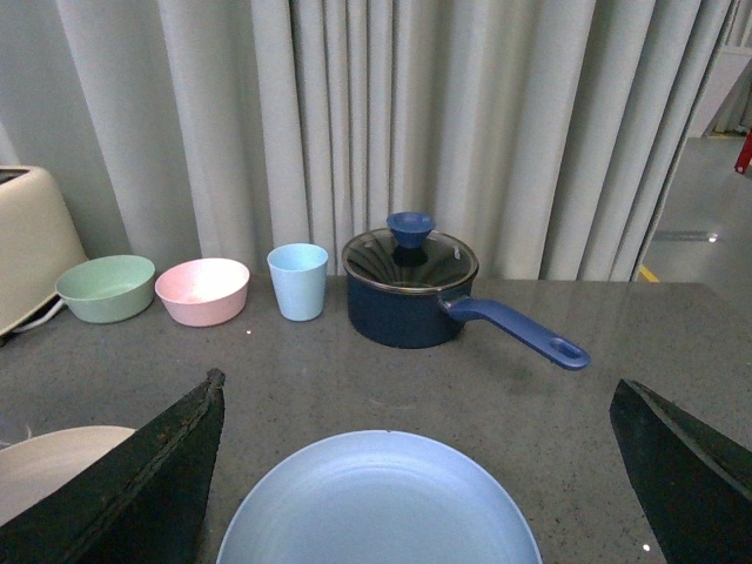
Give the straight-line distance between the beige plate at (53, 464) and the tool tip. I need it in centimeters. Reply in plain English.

Straight-line range from the fingertips to the beige plate at (53, 464): 42.4 centimeters.

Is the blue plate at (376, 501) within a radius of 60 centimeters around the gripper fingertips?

yes

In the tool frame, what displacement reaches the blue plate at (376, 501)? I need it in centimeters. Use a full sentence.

Measured from the fingertips in the gripper's own frame, the blue plate at (376, 501) lies 0.8 centimeters left, 27.6 centimeters down and 17.0 centimeters forward.

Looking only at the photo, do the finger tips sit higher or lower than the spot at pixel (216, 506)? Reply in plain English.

The finger tips are higher in the photo.

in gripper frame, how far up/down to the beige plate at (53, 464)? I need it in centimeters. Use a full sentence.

The up/down move of the end effector in its own frame that lines it up with the beige plate at (53, 464) is 25.6 centimeters down.

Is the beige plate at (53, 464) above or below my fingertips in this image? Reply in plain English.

The beige plate at (53, 464) appears below the fingertips in the image.

